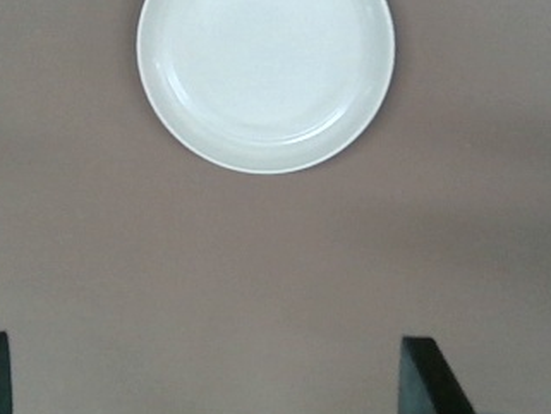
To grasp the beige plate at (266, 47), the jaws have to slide right.
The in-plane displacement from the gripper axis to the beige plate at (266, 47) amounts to 24 mm right and 66 mm up.
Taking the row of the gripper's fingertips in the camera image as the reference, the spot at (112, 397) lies below it.
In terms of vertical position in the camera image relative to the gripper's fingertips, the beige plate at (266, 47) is further up.
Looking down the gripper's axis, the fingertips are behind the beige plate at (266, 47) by 380 mm.
